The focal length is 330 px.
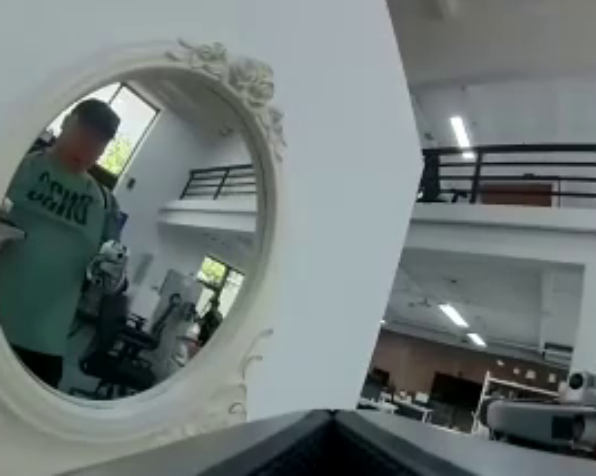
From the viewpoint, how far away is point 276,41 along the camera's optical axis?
2.208 feet

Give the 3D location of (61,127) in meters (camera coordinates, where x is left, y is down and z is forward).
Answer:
(0.326, -0.149, 0.409)

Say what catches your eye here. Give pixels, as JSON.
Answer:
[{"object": "oval mirror", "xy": [134, 243]}]

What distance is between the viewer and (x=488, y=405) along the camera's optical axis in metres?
0.232

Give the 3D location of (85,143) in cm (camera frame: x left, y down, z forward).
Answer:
(31.7, -13.9, 45.8)

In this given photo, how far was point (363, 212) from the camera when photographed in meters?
1.003

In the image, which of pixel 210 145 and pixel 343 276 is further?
pixel 343 276

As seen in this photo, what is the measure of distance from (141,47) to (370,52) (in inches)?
30.08

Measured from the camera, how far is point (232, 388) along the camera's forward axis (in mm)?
636

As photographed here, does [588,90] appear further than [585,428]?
Yes

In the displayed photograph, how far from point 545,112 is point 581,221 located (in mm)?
2985

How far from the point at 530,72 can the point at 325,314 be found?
509.9 centimetres

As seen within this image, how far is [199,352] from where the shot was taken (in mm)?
620

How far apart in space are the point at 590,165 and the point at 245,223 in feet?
11.644

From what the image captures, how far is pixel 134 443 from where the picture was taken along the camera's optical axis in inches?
19.12

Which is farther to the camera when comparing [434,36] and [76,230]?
[434,36]

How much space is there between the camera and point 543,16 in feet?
10.855

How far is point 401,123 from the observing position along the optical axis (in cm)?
118.5
